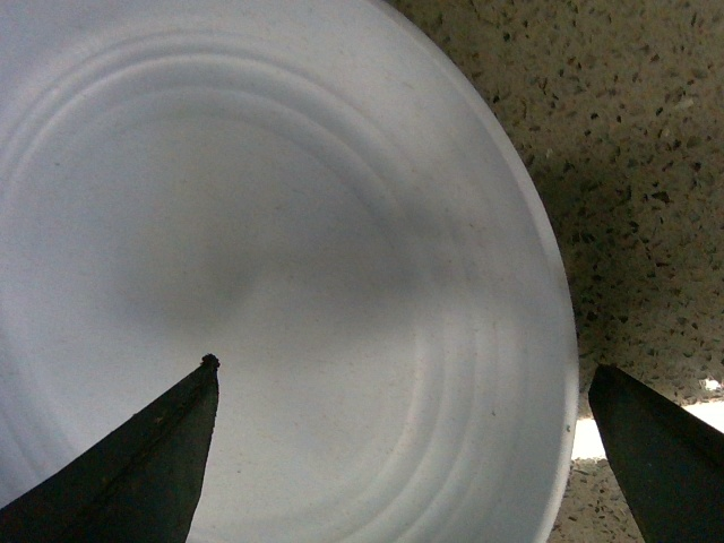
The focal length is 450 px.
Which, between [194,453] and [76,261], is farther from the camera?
[76,261]

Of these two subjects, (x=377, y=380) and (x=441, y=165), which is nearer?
(x=441, y=165)

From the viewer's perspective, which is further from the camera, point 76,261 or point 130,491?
point 76,261

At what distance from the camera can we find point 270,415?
5.57 inches

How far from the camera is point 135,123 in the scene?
13.3 centimetres

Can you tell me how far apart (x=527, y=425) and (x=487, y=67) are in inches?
3.48

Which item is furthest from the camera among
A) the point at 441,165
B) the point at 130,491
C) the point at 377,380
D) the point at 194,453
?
the point at 377,380

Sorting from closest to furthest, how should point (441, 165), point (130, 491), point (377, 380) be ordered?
1. point (130, 491)
2. point (441, 165)
3. point (377, 380)

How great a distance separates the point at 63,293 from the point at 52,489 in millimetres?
110

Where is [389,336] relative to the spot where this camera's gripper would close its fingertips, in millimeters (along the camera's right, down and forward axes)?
(0, -6, 27)

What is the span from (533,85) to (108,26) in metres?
0.12

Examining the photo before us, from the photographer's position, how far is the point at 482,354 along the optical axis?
0.12 metres

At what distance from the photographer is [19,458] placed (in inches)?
6.49

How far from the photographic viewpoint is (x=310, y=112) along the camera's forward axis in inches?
4.68

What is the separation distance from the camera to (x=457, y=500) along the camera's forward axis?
12.4 centimetres

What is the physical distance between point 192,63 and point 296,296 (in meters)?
0.07

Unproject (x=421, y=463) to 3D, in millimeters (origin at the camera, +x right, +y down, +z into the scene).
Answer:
(17, 54, 131)

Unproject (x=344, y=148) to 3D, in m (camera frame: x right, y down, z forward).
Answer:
(-0.005, -0.034, 0.118)

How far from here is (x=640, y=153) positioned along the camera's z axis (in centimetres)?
10.7

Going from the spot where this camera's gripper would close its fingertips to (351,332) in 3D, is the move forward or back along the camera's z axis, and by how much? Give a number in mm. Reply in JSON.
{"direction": "forward", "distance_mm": 29}

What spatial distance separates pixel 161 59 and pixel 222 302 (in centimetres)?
7.1

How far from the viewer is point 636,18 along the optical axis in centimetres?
10.3

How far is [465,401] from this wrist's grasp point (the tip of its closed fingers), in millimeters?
31

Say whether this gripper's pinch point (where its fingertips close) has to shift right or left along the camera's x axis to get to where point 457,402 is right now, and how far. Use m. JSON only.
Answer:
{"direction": "right", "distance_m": 0.018}

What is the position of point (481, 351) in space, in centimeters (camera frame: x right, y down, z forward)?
(3.1, 1.9, 11.7)

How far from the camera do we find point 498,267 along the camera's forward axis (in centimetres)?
10.7

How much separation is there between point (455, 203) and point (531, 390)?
48 mm
